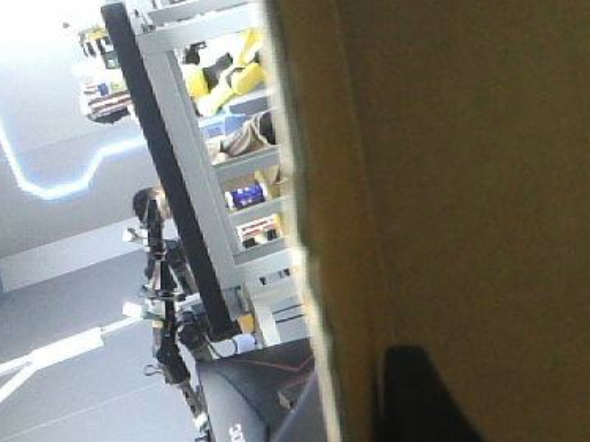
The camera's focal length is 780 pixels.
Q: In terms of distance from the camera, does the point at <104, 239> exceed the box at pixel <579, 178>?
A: Yes.
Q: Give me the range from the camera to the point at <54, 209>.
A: 558.9 cm.
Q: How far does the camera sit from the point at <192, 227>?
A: 213.2 cm.
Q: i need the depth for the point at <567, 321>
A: 15.5 cm.
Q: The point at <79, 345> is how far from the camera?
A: 280.7 cm.
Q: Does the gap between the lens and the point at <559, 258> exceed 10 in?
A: No.
